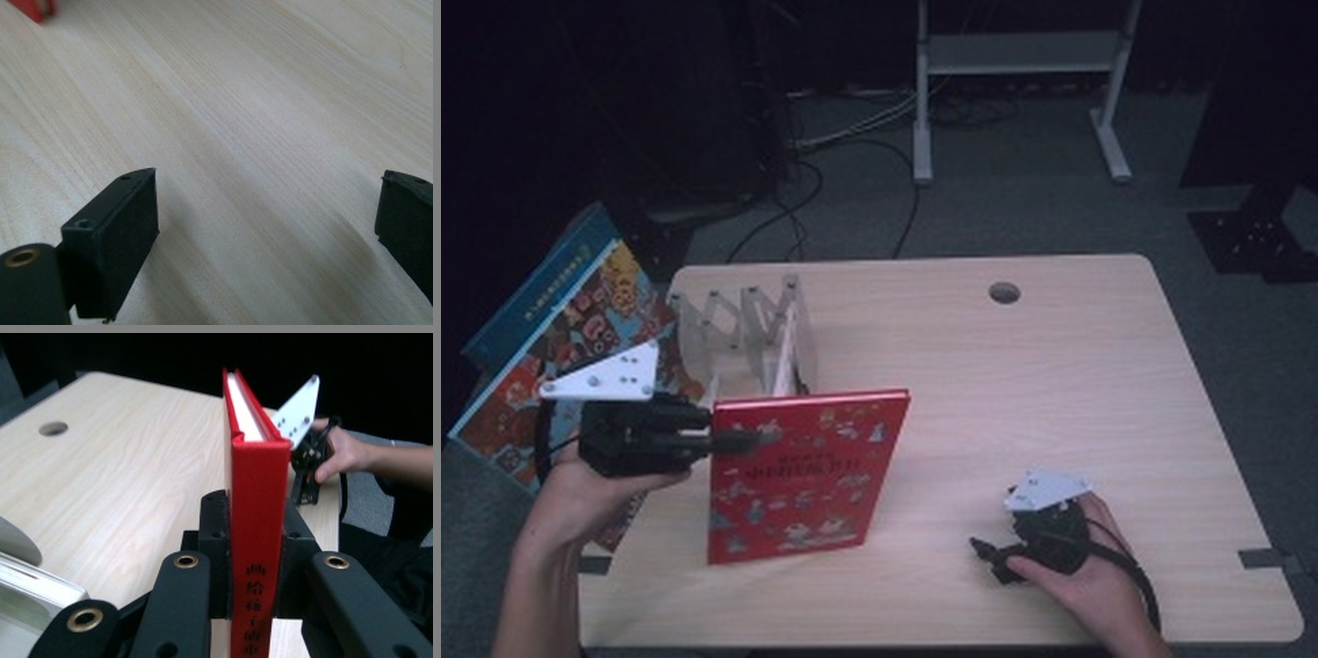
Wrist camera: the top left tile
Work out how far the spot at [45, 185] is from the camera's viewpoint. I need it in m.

0.118 m.

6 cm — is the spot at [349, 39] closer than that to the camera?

No.

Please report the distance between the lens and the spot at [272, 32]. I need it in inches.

6.2 in.

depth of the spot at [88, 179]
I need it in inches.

4.7 in.

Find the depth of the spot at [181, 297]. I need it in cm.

9.8 cm.

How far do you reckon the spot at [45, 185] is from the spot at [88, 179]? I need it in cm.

1.6 cm.

